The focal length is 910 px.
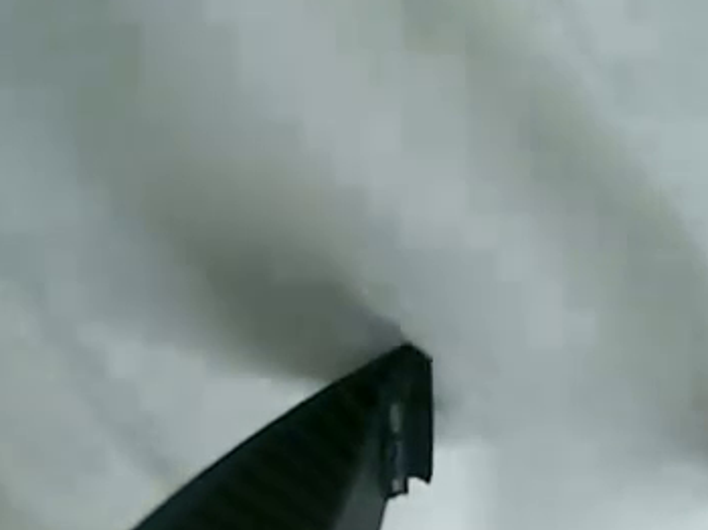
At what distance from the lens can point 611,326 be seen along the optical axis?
11.4 cm

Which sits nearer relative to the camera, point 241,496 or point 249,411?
point 241,496

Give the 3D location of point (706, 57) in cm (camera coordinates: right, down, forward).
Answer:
(3.9, -2.3, 9.7)

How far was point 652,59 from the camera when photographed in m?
0.098

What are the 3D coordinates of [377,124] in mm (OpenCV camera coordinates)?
(3, -17, 108)

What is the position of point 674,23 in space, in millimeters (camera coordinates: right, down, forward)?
(35, -27, 96)

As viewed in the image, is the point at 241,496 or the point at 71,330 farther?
the point at 71,330

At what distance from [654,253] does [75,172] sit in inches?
2.81

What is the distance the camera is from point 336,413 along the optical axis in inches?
4.58

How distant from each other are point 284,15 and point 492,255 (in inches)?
1.48

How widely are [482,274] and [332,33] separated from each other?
3.5 cm

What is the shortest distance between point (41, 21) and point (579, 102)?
62 mm

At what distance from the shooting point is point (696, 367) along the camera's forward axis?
115 mm

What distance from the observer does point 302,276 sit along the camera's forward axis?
119 millimetres

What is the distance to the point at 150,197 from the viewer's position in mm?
117

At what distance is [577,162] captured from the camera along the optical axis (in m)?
0.105

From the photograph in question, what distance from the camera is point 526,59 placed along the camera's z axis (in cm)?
10.1

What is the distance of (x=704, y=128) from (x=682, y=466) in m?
0.049

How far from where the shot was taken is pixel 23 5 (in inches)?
4.27

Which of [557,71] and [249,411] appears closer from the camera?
[557,71]
